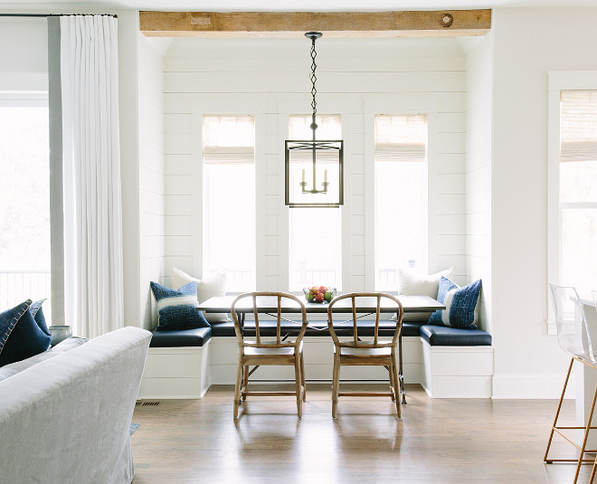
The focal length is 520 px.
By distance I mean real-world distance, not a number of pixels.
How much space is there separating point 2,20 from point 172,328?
115 inches

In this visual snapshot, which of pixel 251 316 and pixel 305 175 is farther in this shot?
pixel 251 316

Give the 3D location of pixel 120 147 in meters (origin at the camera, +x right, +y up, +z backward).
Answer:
(-1.46, 0.78, -4.29)

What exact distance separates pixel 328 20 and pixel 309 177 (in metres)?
1.55

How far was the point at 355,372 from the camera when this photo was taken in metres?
4.78

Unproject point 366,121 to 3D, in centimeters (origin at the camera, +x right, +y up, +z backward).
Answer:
(67, 117, -509)

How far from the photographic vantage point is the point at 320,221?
5.21 meters

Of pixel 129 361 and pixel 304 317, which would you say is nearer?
pixel 129 361

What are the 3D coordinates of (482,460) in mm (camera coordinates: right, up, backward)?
(1085, -1290, -3082)

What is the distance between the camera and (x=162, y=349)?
4.34m

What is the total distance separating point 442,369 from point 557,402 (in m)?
0.92

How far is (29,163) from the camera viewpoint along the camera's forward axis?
4.58 m

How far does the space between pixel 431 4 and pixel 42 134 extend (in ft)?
11.4

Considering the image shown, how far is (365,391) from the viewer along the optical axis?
14.8ft

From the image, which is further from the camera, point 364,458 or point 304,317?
point 304,317

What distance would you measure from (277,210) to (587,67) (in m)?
2.93

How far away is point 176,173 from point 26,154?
4.29ft

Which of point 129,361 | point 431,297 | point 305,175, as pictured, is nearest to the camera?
point 129,361

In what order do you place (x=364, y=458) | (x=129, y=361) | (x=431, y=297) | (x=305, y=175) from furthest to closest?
1. (x=431, y=297)
2. (x=305, y=175)
3. (x=364, y=458)
4. (x=129, y=361)

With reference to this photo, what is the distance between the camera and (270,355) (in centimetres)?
378

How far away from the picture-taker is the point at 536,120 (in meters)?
4.31

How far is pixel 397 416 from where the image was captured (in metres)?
3.83

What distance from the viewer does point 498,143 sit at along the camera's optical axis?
14.2 ft
